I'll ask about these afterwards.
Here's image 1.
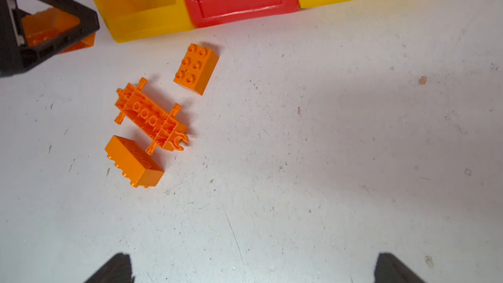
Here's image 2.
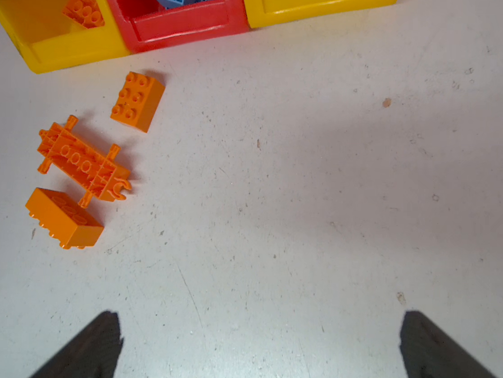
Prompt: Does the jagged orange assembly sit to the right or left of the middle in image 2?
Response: left

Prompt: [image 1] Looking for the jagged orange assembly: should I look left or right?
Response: left

